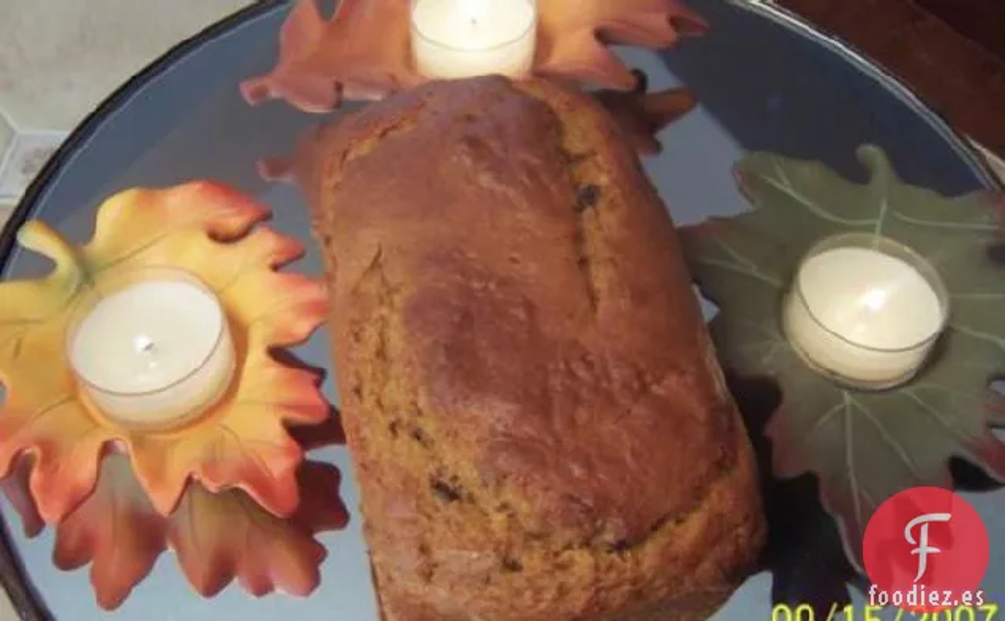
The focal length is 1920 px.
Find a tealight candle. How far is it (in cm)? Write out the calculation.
Position in the image: (152, 348)
Opposite edges: (70, 362), (229, 335)
Apparent size = √((229 − 70)² + (362 − 335)²) = 161 px
Real size ≈ 3.9 cm
Depth = focal length × real size / apparent size = 1920 × 3.9 / 161 = 46.5 cm
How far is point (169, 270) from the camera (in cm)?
46.7
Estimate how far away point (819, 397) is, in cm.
46.6
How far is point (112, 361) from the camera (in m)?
0.462
